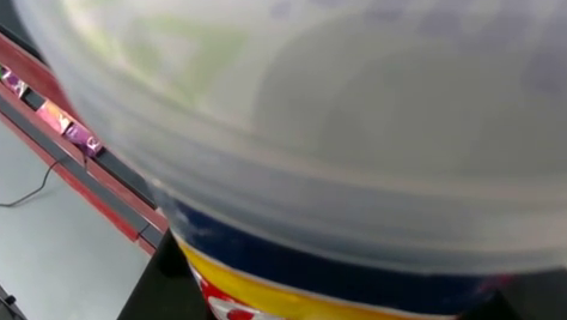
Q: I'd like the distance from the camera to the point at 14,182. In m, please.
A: 1.41 metres
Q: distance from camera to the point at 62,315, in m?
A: 1.19 metres
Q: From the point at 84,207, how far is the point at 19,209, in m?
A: 0.27 metres
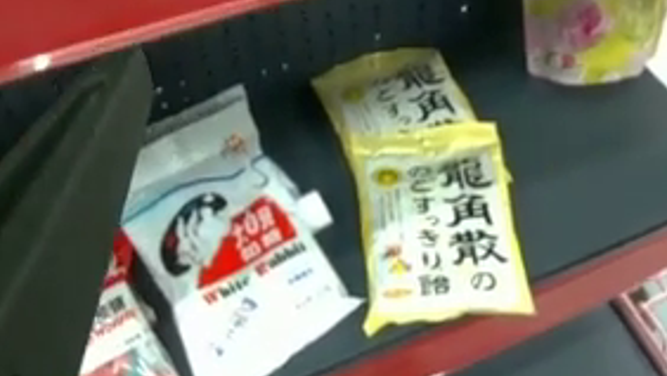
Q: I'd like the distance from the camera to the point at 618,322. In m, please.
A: 1.02 metres
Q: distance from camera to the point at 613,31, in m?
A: 0.72 metres
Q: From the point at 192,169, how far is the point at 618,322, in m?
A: 0.65 metres
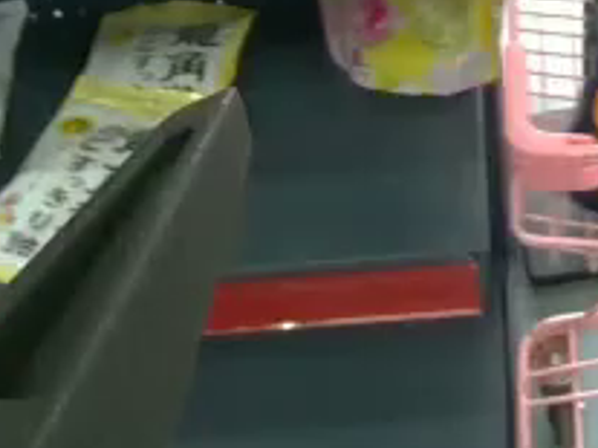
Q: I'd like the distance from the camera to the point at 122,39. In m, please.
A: 0.86 metres
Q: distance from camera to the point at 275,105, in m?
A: 0.80 metres
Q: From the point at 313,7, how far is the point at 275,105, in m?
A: 0.12 metres
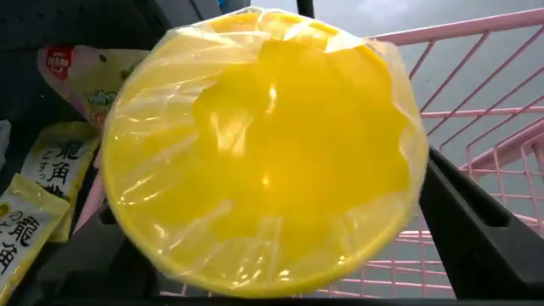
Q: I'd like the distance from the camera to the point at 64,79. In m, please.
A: 0.28 metres
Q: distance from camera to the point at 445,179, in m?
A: 0.09 metres
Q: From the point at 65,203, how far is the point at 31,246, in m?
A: 0.06 metres
